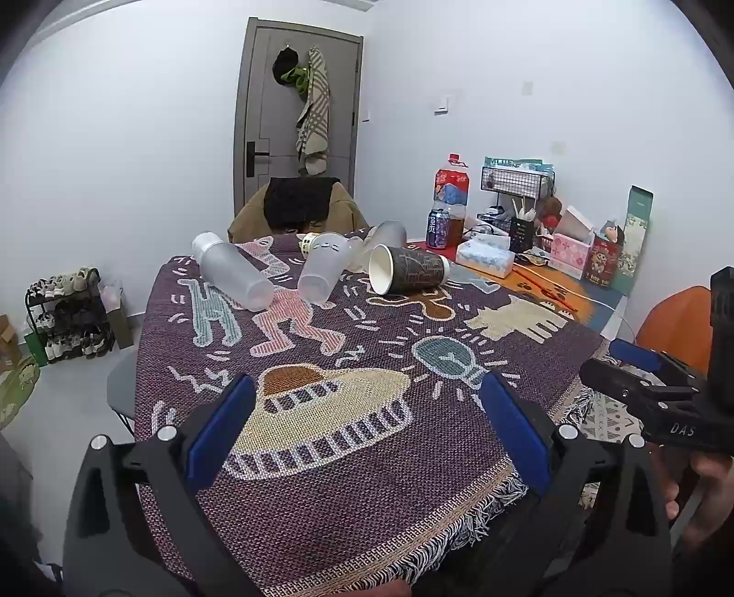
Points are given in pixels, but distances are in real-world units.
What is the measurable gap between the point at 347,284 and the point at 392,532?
43.8 centimetres

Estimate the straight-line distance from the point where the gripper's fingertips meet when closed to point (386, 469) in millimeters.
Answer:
136

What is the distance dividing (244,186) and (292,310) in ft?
5.164

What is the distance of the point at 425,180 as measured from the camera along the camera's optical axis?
1475 mm

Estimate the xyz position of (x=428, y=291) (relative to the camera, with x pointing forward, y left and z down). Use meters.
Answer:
(0.536, -0.118, -0.007)

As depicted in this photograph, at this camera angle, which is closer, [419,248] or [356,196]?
[419,248]

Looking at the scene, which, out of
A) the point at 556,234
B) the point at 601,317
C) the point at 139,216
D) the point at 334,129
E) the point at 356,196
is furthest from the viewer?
the point at 356,196

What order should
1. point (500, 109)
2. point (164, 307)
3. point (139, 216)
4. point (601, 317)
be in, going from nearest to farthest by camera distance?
point (164, 307) → point (601, 317) → point (500, 109) → point (139, 216)

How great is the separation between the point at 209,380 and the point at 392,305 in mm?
305

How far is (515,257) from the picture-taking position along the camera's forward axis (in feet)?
2.753

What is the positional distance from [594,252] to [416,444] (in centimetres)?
85.1

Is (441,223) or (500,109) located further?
(500,109)

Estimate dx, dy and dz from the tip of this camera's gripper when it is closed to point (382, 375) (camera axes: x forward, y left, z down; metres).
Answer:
(0.185, -0.018, 0.057)

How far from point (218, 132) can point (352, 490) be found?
1.917 m

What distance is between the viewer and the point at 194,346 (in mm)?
318

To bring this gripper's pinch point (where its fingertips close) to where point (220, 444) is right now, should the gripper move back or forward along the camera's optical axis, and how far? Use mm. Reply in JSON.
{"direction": "back", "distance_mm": 59}

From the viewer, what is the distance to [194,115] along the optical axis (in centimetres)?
123.8

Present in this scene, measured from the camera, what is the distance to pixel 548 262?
2.637 feet

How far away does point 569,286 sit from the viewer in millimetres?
650

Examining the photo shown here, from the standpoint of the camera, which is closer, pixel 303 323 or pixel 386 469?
pixel 386 469

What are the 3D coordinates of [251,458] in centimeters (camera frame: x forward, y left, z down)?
(20.0, 10.0, 14.1)

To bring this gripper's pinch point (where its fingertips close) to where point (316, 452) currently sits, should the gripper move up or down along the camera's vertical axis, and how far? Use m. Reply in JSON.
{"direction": "down", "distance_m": 0.102}

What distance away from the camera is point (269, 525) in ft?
0.483

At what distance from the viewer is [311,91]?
146.9 centimetres

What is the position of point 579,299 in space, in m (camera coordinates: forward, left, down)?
(0.575, -0.547, 0.012)

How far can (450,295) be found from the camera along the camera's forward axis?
1.715 ft

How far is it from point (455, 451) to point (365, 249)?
1.520 ft
